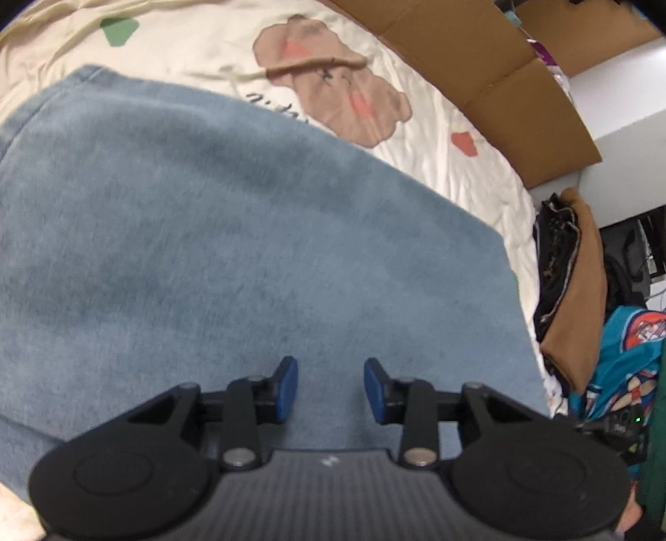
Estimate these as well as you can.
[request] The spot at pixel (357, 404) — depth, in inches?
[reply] 7.0 inches
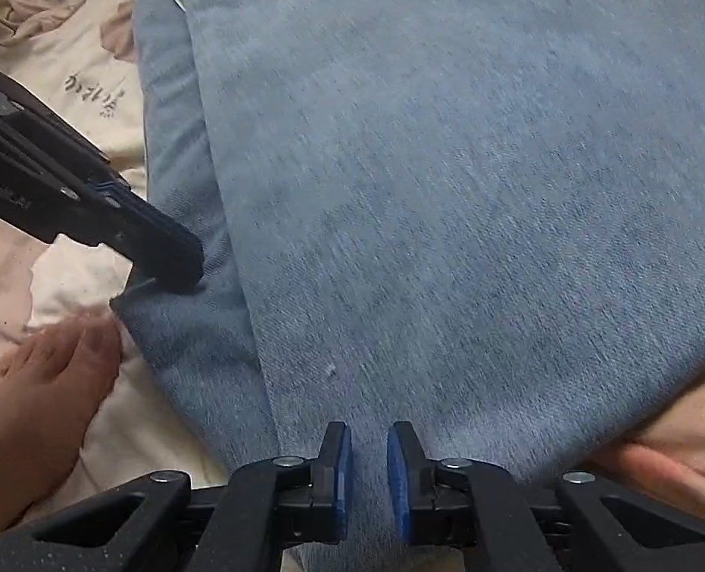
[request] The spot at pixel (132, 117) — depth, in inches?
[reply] 14.3 inches
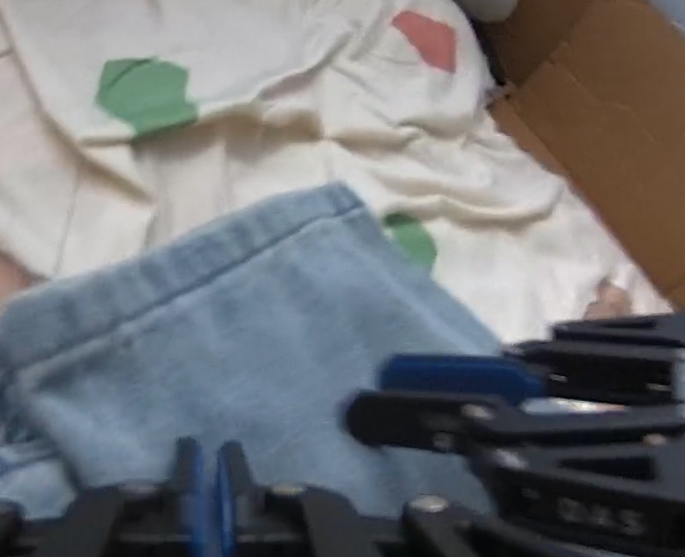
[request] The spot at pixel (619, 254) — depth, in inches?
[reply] 23.9 inches
